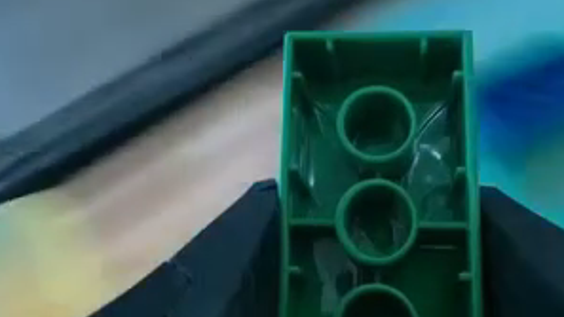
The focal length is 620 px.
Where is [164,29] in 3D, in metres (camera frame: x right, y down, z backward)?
(-0.333, -0.368, -1.746)

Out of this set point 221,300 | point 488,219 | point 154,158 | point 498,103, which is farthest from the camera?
point 154,158

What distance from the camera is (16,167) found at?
33.8 cm

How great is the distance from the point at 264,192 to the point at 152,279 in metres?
0.033

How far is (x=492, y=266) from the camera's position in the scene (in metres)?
0.087

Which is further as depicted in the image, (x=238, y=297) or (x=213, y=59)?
(x=213, y=59)

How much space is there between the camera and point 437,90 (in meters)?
0.105

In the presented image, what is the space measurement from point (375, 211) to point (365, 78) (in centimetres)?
2.4

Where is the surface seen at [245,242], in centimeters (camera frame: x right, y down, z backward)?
(-0.5, 1.1, -8.2)

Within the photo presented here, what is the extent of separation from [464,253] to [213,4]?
5.732 ft

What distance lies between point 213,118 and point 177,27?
1.458 m

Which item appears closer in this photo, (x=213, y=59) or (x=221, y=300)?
(x=221, y=300)

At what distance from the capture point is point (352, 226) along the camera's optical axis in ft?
0.321

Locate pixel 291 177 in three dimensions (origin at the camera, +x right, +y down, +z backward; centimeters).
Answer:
(0.2, 0.3, -10.1)

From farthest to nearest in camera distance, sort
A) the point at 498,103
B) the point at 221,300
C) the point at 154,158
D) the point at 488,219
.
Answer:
the point at 154,158 > the point at 498,103 > the point at 488,219 > the point at 221,300

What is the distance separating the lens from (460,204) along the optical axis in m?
0.095

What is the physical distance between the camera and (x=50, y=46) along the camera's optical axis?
6.038 ft

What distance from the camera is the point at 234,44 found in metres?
0.357

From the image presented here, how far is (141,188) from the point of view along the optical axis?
0.328 meters

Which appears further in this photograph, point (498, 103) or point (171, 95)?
point (171, 95)

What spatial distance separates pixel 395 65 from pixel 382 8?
0.273 metres

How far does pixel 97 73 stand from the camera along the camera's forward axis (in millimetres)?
1707

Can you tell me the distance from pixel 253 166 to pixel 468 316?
0.767 ft
